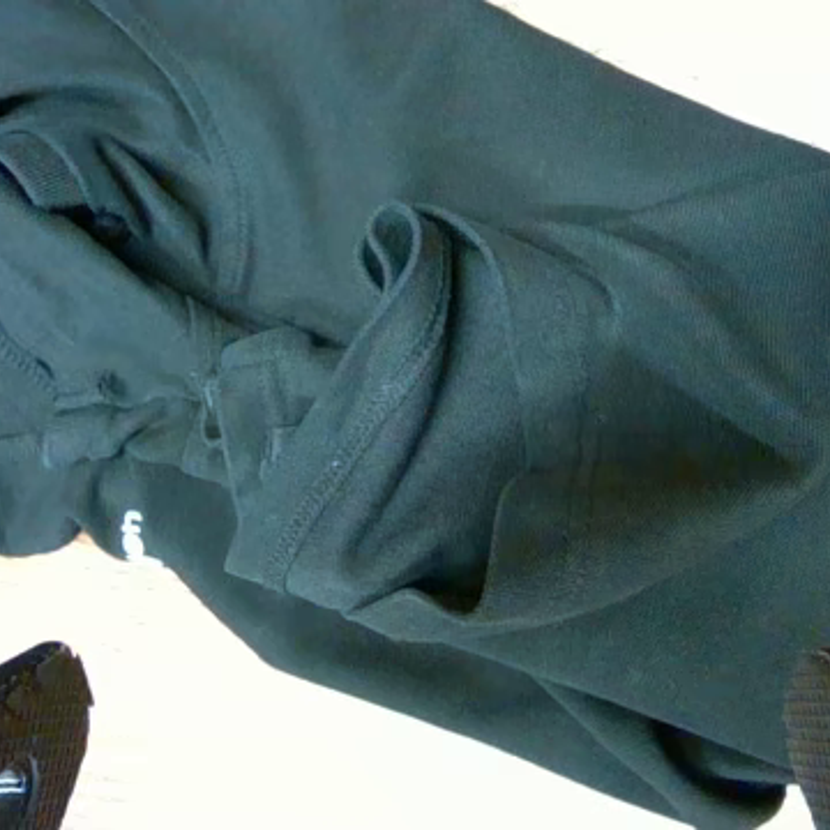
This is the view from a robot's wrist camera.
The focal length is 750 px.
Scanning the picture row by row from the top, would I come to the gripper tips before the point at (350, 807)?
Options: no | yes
yes
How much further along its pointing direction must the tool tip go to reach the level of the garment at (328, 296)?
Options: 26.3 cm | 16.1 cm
16.1 cm
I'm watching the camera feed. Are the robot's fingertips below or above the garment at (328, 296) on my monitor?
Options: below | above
below
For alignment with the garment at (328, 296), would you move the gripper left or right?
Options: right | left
left
